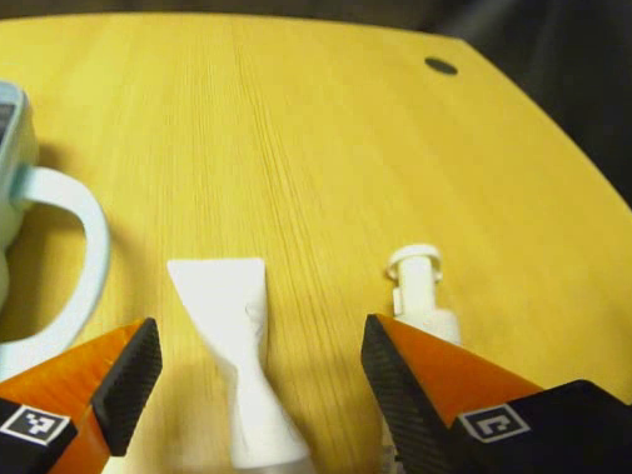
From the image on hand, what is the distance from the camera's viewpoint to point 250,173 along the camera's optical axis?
11.86 inches

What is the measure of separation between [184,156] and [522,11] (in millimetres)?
669

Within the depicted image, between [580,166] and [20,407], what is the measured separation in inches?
21.43

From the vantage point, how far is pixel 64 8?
42.8cm

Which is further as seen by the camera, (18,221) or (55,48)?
(55,48)

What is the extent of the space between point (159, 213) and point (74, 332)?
127 mm

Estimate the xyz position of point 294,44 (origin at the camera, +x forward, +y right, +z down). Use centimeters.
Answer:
(47.2, -2.2, -28.7)

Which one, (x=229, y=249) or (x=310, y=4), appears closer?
(x=229, y=249)

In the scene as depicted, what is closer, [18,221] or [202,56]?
[18,221]

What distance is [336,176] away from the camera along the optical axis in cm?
31.7

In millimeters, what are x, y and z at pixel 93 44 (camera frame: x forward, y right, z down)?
(392, -280, -268)

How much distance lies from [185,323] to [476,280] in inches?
7.87

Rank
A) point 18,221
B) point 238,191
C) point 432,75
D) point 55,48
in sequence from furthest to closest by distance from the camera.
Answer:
point 432,75 > point 55,48 > point 238,191 > point 18,221

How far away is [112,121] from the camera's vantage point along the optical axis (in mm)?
307

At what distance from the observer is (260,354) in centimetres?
19.5

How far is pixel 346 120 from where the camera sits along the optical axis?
37.4 cm

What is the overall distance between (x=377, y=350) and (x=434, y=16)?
686mm

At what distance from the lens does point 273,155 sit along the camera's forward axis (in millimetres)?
320

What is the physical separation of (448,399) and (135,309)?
0.590ft

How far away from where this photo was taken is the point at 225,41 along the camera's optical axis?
44.5cm

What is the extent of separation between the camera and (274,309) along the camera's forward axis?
0.767 feet

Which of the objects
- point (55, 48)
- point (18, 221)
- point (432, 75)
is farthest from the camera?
point (432, 75)

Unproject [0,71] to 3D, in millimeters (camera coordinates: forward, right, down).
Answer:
(322, -368, -203)
